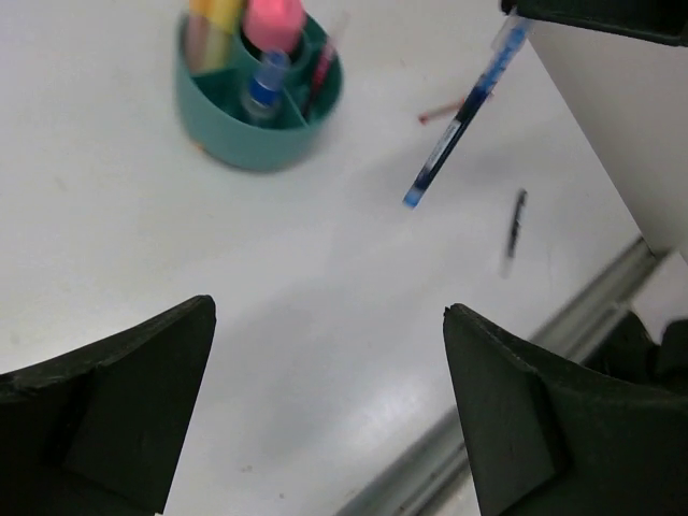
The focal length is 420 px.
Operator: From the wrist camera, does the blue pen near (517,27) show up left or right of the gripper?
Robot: Should be right.
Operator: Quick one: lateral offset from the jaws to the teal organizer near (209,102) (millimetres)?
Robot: Something like 105 mm to the left.
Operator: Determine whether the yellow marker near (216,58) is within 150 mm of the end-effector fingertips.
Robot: no
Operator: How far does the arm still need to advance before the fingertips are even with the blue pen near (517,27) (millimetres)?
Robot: Around 155 mm forward.
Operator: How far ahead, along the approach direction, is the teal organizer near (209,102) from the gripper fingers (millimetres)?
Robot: 232 mm ahead.
